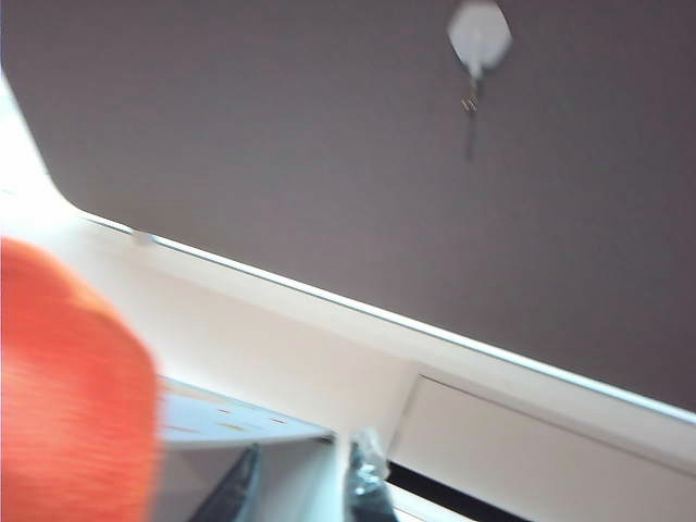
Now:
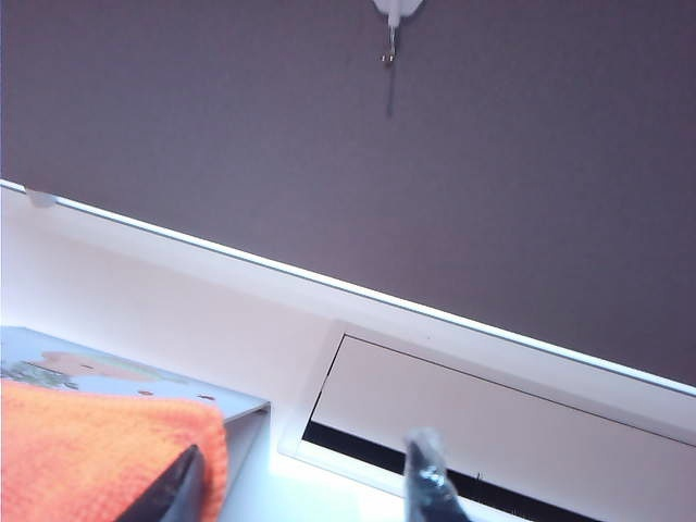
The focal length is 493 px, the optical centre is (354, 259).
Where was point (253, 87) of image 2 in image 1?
[341, 137]
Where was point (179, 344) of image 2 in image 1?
[263, 377]
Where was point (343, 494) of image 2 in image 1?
out of view
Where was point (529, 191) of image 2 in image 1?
[614, 233]
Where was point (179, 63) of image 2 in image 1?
[276, 118]
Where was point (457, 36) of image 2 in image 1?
[538, 85]
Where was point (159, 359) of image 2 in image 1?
[244, 390]
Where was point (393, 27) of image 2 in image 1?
[475, 78]
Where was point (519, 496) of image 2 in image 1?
out of view
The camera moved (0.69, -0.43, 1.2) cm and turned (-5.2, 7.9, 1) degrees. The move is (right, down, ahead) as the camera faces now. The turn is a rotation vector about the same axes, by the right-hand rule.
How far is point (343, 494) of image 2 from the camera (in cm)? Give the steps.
Same point in image 1: out of view, so can't triangulate
Estimated depth ≈ 31.6 cm
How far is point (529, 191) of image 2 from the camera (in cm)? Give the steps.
Same point in image 1: (614, 233)
Lens distortion: small
With the camera's turn undone = (614, 233) rotated by (5.2, -7.9, -1) degrees = (534, 187)
Disparity in x = 534 - 529 = 5 px, too small to triangulate
Estimated depth ≈ 30.4 cm
